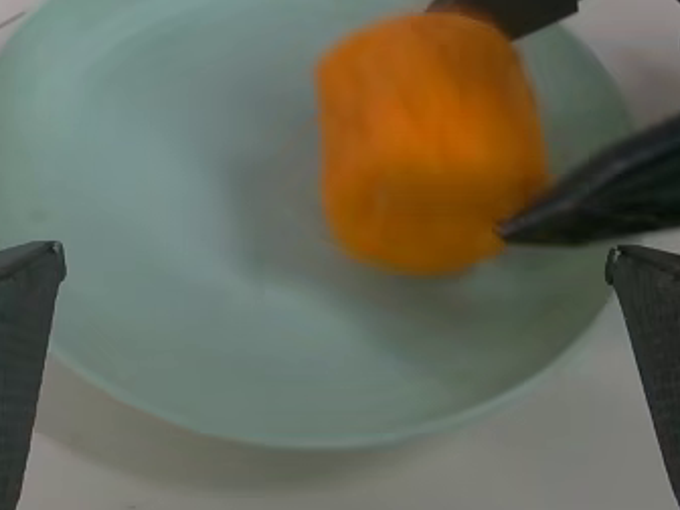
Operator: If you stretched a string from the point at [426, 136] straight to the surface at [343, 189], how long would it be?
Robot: 23 mm
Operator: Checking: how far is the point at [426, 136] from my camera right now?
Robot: 180 mm
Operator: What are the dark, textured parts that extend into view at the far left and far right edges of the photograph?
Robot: Gripper fingers
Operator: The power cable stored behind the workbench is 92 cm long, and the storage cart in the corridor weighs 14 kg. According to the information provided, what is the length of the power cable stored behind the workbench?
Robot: 92 cm
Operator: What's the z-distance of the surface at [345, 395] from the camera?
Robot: 192 mm
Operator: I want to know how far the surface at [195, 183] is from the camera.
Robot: 227 mm
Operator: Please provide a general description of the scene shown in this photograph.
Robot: A rounded orange object, somewhat blurred, appears over a pale green plate. The plate rests on a plain surface, and dark pointed items are visible near the orange object.
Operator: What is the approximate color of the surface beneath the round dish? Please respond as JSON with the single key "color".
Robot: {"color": "white"}
